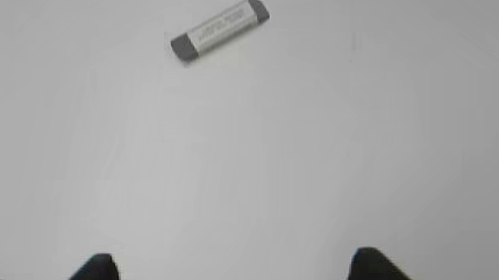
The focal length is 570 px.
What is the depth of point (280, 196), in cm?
34.8
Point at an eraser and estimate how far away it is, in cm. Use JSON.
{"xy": [247, 13], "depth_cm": 35.4}
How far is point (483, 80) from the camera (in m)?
0.35
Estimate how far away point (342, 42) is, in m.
0.36
